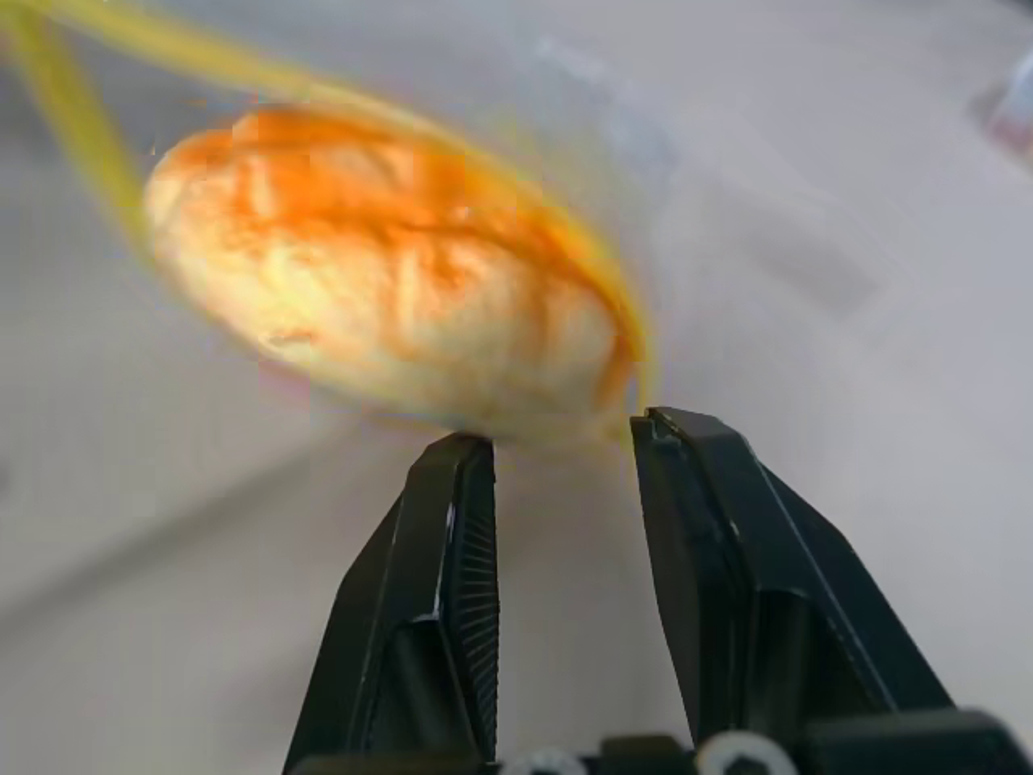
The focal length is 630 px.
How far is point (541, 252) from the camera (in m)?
0.085
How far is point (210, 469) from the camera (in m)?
0.134
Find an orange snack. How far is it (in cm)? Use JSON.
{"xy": [410, 278], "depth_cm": 7.7}
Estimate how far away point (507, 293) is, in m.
0.080
